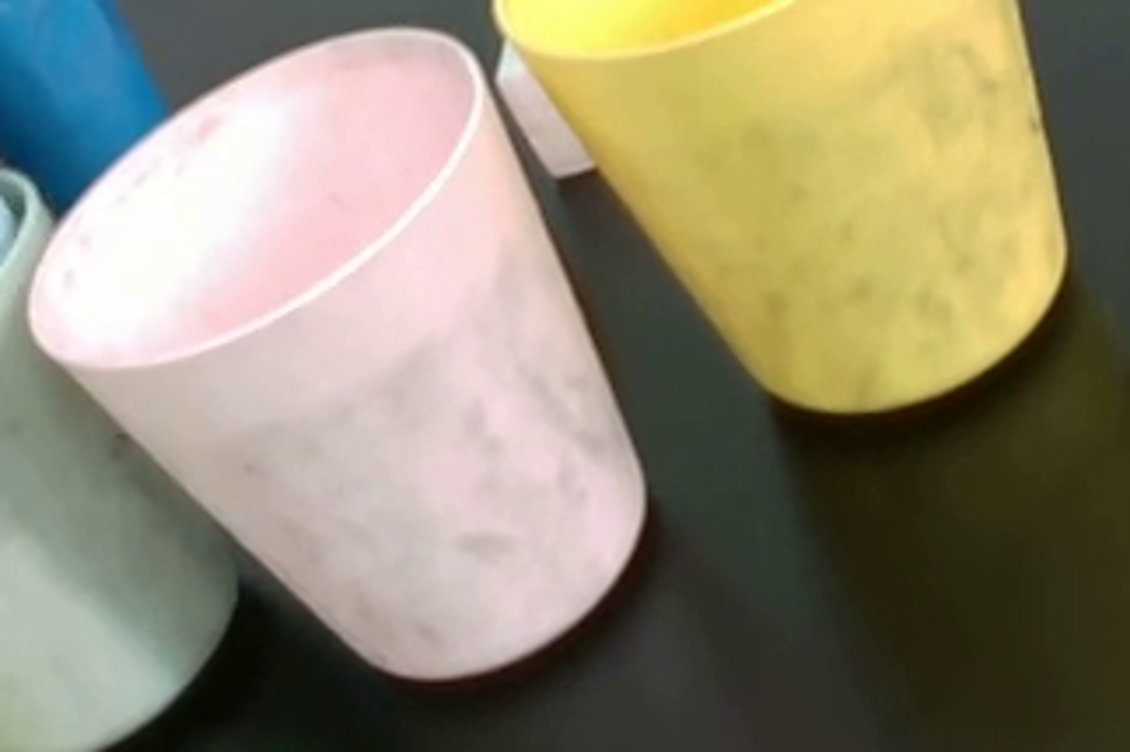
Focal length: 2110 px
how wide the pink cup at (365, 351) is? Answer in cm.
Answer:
6.5 cm
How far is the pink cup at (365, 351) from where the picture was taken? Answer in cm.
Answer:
27.9 cm
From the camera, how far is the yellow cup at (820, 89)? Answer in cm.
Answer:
28.5 cm
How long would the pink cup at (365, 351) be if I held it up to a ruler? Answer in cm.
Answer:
10.2 cm
